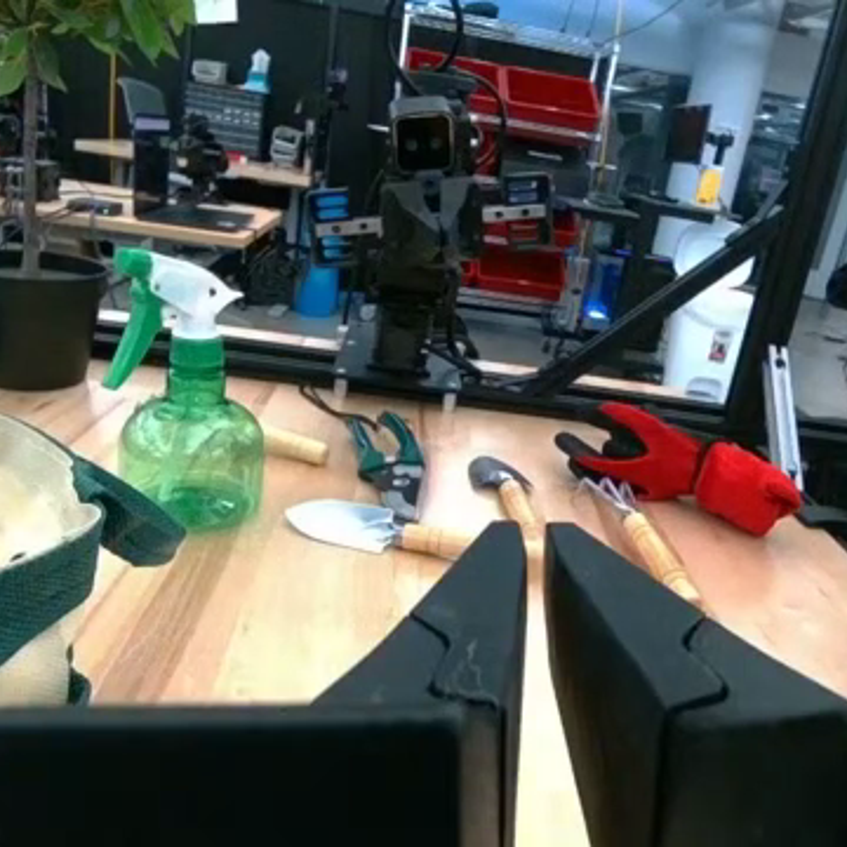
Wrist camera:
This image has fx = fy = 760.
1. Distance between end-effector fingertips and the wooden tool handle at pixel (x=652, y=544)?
The fingertips are 41.6 cm from the wooden tool handle at pixel (x=652, y=544).
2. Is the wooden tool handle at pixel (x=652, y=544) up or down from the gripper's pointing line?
In the gripper's own frame, pointing straight at the wooden tool handle at pixel (x=652, y=544) requires the gripper to move down.
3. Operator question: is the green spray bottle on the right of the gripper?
No.
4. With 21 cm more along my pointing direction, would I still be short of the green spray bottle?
Yes.
